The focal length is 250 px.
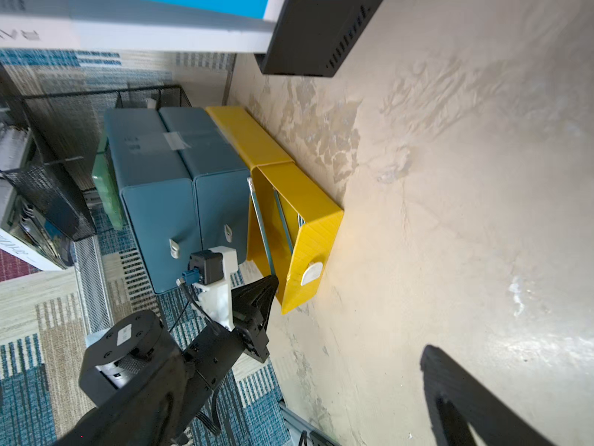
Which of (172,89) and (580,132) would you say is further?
(172,89)

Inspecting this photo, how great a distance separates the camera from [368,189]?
0.278 m

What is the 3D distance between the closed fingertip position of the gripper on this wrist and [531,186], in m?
0.180

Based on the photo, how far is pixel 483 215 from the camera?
188mm

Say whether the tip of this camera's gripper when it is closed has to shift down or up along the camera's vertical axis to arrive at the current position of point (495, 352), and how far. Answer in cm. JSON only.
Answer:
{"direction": "down", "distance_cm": 5.0}

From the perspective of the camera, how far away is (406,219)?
0.246 meters

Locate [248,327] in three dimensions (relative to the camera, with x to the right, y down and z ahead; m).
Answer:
(-0.058, 0.118, 0.306)

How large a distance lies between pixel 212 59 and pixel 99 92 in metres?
0.220

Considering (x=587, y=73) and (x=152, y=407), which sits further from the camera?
(x=587, y=73)

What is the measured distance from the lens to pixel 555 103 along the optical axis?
0.143 m

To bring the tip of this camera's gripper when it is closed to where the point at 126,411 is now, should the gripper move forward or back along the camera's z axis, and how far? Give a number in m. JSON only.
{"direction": "back", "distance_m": 0.028}

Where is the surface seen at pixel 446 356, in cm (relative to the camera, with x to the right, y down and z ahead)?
(5.2, 4.3, 8.5)

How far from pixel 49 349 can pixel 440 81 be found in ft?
3.086

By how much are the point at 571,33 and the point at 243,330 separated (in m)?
0.351

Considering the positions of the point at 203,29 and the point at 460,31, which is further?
the point at 203,29

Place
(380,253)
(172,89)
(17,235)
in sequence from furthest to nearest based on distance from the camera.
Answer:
1. (172,89)
2. (17,235)
3. (380,253)

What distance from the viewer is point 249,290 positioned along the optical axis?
0.356 m

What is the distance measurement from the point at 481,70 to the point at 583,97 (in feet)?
0.187

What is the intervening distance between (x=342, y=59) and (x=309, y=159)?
12.6 centimetres

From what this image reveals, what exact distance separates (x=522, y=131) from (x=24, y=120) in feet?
2.225

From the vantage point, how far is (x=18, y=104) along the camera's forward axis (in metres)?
0.417

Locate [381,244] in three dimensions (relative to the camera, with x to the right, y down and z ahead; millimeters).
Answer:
(96, 22, 280)

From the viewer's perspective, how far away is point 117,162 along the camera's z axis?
0.302 metres

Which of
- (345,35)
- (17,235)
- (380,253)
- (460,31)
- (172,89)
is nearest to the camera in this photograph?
(460,31)

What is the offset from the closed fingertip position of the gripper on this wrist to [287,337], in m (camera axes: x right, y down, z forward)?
(-0.025, 0.205, 0.505)

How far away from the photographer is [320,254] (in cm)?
35.1

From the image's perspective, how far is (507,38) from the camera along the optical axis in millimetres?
153
